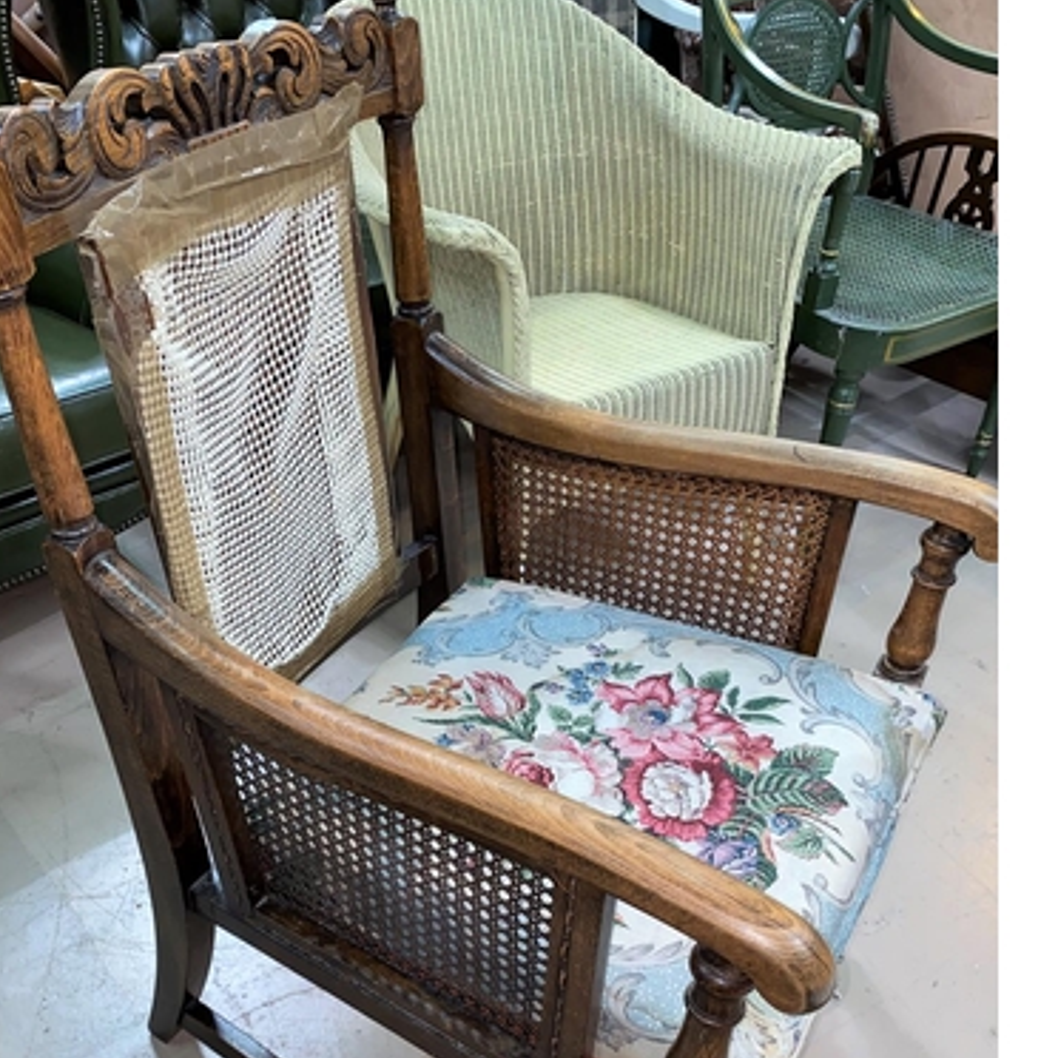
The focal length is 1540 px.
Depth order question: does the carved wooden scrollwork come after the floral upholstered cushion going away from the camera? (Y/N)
N

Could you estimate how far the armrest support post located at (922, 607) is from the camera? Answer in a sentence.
It's 1.45m away.

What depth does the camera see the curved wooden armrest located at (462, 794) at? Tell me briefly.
Approximately 1.11m.

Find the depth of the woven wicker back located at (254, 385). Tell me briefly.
1.37m from the camera.

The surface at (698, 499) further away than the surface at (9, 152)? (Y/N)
Y

